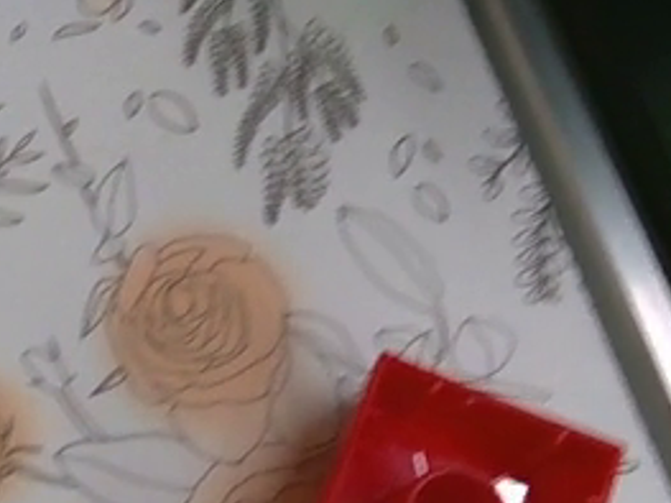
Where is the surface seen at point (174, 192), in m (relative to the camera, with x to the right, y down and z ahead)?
(-0.025, -0.009, 0.152)

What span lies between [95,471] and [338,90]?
7.0 centimetres

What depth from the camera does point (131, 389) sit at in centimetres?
14.0

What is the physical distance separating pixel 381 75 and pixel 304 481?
66mm

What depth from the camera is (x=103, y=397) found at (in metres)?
0.139

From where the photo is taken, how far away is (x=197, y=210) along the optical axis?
15.1 cm

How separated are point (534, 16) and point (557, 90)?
1.4 cm

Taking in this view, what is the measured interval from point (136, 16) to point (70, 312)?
5.1 cm

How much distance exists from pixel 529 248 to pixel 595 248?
0.010m

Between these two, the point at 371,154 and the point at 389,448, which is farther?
the point at 371,154

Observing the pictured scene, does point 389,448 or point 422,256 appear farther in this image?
point 422,256

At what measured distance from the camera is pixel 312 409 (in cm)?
14.2

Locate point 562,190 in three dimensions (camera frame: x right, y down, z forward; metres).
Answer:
(0.034, -0.009, 0.160)

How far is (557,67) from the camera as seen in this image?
16.7 centimetres

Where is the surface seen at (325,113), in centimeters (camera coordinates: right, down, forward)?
(-0.2, -2.1, 16.0)

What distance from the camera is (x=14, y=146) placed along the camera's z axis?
15.1cm

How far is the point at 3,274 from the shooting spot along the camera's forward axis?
14.4cm

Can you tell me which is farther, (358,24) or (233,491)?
(358,24)

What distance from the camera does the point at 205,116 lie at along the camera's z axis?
6.18 inches

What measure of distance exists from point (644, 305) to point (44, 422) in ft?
0.296

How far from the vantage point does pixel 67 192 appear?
0.491 ft
